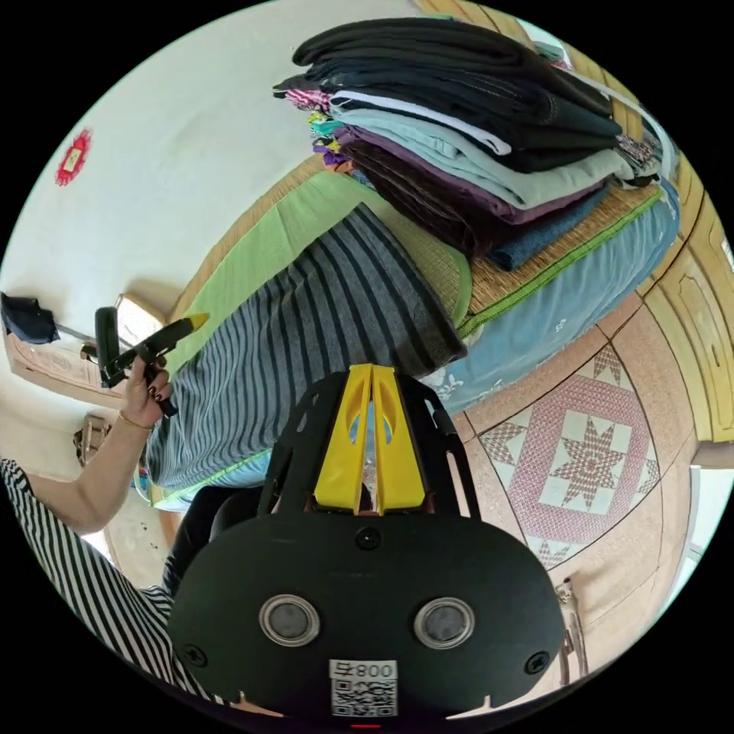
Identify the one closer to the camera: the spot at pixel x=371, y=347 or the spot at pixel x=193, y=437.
spot at pixel x=371, y=347
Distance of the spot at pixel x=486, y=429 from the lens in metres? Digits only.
0.709
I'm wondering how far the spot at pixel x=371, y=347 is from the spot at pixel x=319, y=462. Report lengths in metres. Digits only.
0.199
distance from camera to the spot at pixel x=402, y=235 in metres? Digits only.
0.313
